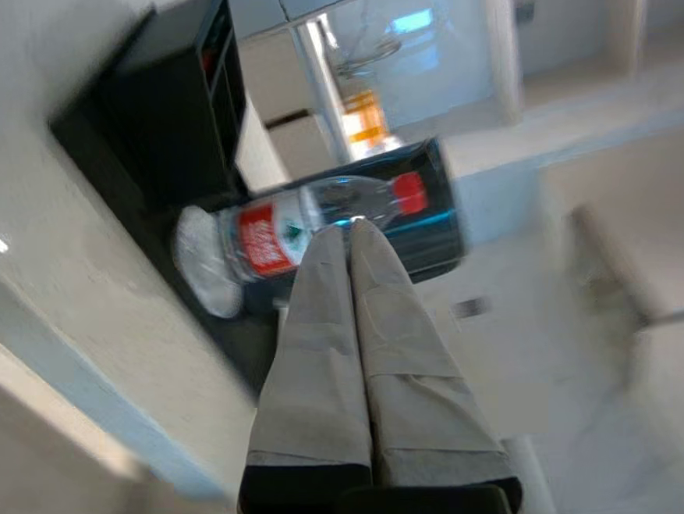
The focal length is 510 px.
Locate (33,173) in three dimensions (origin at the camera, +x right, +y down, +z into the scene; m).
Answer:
(-0.183, -0.050, 0.290)

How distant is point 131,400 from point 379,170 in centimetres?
25.6

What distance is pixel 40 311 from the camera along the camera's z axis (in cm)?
26.7

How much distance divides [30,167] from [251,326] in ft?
0.940

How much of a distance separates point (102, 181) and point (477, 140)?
282.9 cm

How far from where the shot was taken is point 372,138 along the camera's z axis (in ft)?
8.247

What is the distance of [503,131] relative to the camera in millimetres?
2943

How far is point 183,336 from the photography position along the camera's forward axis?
0.403 meters

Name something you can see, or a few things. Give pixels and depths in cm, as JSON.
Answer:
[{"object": "tray", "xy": [111, 162], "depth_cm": 36.2}]

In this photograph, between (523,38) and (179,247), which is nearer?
(179,247)

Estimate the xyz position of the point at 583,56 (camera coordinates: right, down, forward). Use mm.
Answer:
(1354, -1126, 3017)

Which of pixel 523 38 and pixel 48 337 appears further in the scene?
pixel 523 38

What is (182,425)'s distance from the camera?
366mm

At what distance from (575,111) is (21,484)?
9.615 feet

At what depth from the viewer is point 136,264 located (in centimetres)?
36.7

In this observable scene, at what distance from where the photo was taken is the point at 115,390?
0.309 m

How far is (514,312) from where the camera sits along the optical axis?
8.733 ft

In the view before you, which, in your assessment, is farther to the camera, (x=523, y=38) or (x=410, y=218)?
(x=523, y=38)
